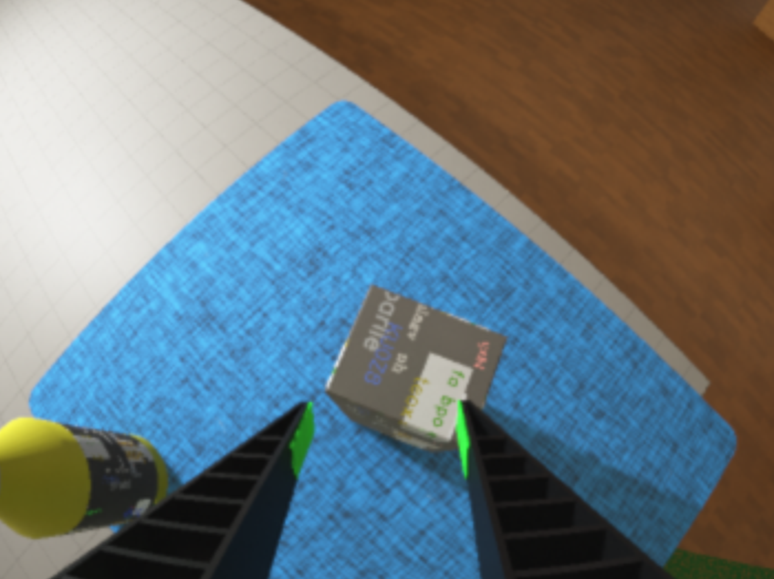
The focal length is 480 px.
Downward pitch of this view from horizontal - 70 deg
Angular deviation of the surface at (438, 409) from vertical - 90 deg
